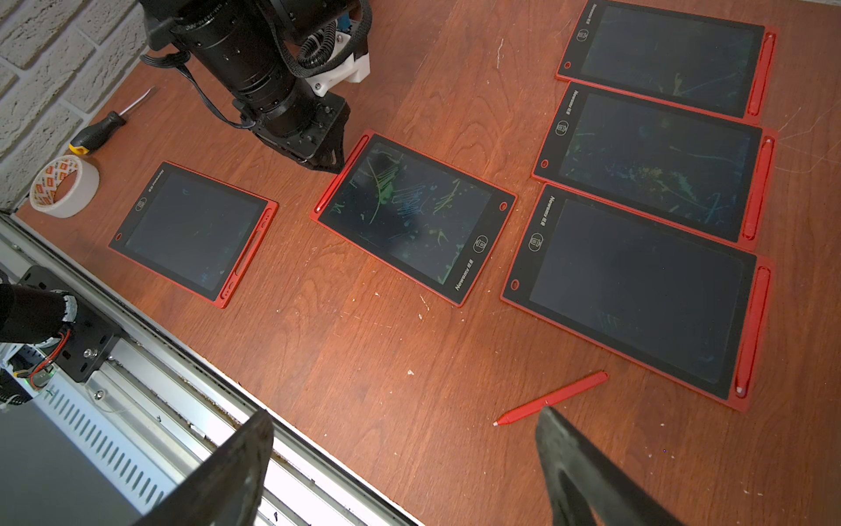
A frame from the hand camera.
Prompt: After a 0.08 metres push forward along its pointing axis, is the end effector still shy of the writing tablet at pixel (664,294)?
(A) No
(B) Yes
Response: B

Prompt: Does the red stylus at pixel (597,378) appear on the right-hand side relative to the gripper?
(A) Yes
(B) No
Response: A

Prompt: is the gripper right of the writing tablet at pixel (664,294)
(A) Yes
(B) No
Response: B

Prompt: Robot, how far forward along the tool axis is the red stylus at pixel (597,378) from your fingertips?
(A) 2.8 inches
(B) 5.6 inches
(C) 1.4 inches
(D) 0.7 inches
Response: B

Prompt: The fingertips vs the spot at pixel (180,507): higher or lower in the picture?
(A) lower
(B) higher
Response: B

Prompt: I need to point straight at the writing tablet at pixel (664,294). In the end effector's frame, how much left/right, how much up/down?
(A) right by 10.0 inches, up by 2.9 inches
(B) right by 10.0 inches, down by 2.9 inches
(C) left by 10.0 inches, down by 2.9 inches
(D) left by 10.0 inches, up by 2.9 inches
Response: B

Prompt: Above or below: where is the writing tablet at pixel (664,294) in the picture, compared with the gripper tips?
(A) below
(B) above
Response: B

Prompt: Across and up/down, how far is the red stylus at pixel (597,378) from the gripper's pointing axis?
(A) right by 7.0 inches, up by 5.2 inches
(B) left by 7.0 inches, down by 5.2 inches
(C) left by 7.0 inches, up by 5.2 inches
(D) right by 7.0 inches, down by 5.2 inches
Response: D

